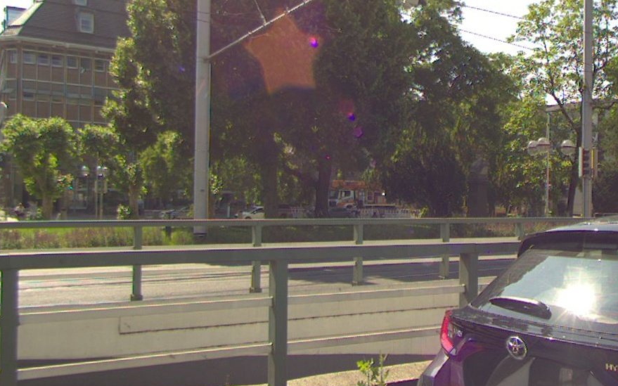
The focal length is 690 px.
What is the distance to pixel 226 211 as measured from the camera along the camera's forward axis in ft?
227

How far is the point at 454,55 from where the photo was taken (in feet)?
127

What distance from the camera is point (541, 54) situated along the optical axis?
5591 cm

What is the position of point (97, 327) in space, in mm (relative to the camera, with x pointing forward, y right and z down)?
(8151, -2349, 1459)

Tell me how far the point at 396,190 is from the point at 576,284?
50435 mm

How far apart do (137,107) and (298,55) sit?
5.81 m

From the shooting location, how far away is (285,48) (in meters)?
21.9

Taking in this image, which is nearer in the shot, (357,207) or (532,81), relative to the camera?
(532,81)

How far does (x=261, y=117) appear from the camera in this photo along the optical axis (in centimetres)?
2326

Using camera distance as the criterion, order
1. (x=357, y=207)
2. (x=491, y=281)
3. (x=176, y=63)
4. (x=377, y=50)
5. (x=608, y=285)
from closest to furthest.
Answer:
(x=608, y=285) → (x=491, y=281) → (x=176, y=63) → (x=377, y=50) → (x=357, y=207)

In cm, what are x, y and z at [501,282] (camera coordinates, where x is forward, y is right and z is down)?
(224, 64, 29)

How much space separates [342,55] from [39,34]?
2139 inches

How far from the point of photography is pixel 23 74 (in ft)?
224

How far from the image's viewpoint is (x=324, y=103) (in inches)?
926

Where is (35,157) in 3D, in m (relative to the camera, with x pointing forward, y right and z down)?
(47.64, -17.62, -2.27)

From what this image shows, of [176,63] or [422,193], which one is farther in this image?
[422,193]

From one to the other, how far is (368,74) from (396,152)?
90.9ft

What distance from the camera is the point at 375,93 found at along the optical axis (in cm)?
2422

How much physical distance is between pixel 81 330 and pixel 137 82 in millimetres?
17431

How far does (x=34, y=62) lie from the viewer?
69.1 m

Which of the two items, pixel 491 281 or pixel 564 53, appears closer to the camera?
pixel 491 281

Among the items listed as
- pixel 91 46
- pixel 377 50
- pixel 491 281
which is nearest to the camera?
pixel 491 281

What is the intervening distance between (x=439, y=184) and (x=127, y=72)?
93.7ft
